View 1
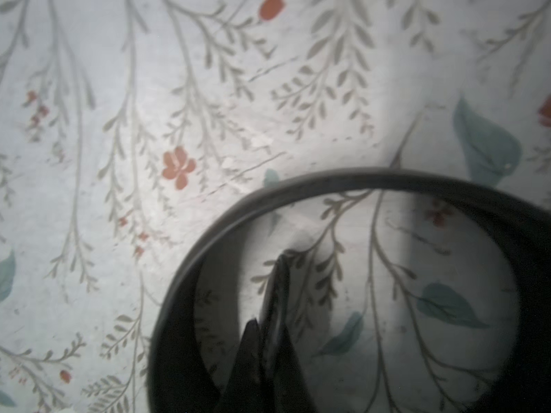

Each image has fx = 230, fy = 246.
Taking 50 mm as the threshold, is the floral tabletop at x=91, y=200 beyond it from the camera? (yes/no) Yes.
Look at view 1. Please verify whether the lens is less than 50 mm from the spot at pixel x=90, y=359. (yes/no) No.
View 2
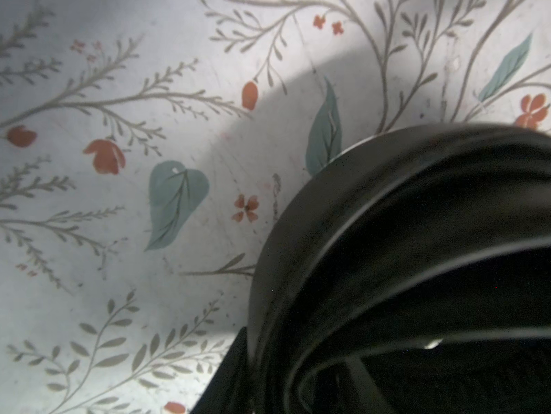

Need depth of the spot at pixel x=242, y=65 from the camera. 79 mm.
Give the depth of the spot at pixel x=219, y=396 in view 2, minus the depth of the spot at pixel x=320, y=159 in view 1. -27 mm.
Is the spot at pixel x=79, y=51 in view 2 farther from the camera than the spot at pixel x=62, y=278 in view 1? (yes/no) No.
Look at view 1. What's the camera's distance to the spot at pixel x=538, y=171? 90 mm.
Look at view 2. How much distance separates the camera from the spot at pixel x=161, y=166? 84 mm.
